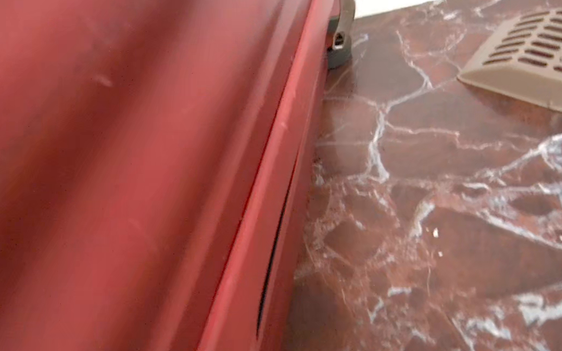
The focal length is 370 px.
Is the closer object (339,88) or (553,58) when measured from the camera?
(553,58)

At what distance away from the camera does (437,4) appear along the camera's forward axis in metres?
0.421

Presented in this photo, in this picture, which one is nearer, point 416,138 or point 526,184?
point 526,184

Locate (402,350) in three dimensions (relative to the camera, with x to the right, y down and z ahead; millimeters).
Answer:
(71, 95, 203)

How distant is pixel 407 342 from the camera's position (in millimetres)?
205

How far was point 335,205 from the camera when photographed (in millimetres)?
279

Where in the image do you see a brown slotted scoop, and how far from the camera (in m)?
(553, 52), 0.302 m

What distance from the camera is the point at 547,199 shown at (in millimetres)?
249

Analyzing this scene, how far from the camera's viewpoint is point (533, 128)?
0.289 metres

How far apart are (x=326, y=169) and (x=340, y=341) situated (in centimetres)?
13.4

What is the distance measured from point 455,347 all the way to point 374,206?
0.341ft

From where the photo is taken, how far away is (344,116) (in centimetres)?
34.0

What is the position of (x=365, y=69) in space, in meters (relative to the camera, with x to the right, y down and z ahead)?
(0.082, -0.093, 0.377)

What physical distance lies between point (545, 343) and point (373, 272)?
98mm

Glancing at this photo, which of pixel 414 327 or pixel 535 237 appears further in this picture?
pixel 535 237

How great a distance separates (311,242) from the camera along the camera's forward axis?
26.2 centimetres

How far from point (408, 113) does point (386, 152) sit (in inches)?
1.82

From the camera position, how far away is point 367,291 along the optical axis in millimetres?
230
